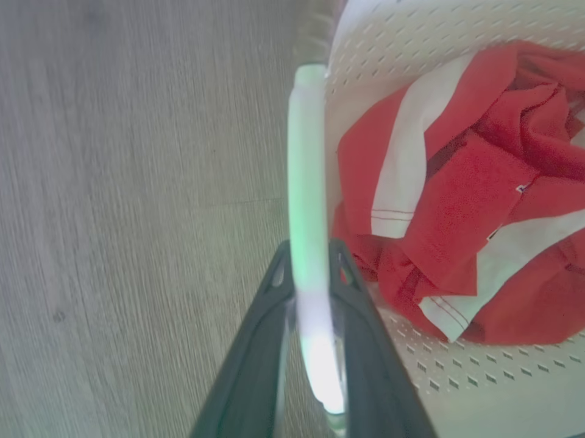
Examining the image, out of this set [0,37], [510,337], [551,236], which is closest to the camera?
[551,236]

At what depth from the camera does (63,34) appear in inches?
9.63

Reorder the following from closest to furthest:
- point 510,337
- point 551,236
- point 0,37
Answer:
point 551,236 < point 510,337 < point 0,37

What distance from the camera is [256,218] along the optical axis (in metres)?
0.270

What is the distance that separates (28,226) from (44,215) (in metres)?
0.017

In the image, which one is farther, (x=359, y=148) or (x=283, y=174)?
(x=283, y=174)

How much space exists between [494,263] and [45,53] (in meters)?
0.372

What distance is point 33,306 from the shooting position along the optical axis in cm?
27.6

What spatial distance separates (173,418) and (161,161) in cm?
24.1

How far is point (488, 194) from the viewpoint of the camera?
0.165m

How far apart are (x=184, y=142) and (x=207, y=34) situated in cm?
9.1

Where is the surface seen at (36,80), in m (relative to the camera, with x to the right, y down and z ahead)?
(-0.207, -0.113, 0.249)

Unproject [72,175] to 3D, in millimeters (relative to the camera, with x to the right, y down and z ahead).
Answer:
(-183, -37, 260)

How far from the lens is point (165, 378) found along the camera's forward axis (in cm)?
28.8

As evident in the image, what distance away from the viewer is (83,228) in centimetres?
26.7

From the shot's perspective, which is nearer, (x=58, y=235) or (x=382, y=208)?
(x=382, y=208)

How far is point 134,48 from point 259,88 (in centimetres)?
10.5

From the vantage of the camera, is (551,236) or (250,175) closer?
(551,236)

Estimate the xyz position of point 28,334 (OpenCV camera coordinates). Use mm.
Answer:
(-233, 103, 279)

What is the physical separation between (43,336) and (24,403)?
74mm

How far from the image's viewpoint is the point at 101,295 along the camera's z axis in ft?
0.903

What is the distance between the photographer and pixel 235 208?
26.8cm

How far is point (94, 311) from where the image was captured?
0.277 metres
